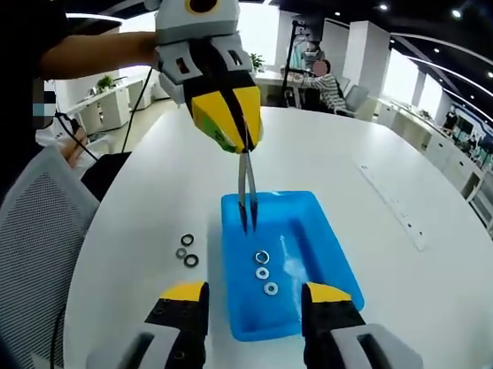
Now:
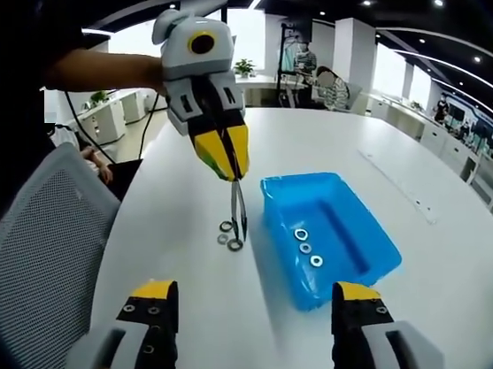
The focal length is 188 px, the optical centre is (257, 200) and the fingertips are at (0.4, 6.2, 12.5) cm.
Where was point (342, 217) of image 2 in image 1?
[311, 240]
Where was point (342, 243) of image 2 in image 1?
[306, 271]
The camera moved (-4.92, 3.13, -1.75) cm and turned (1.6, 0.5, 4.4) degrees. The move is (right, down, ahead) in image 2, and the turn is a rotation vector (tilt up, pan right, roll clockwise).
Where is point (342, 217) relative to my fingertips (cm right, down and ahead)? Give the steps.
Same point in image 1: (311, 240)
Lens distortion: too large to triangulate
Depth ≈ 25.4 cm
Right of the camera ≈ 12.4 cm
Down from the camera ≈ 2.4 cm
Offset = (right, down, depth) - fingertips = (12.4, 2.4, 25.4) - (0.4, 6.2, 12.5) = (12.0, -3.8, 12.9) cm
Between the fingers? no
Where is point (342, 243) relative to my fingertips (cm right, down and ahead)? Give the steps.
Same point in image 1: (306, 271)
Lens distortion: too large to triangulate
Depth ≈ 23.1 cm
Right of the camera ≈ 11.5 cm
Down from the camera ≈ 5.9 cm
Offset = (right, down, depth) - fingertips = (11.5, 5.9, 23.1) - (0.4, 6.2, 12.5) = (11.1, -0.3, 10.6) cm
Between the fingers? no
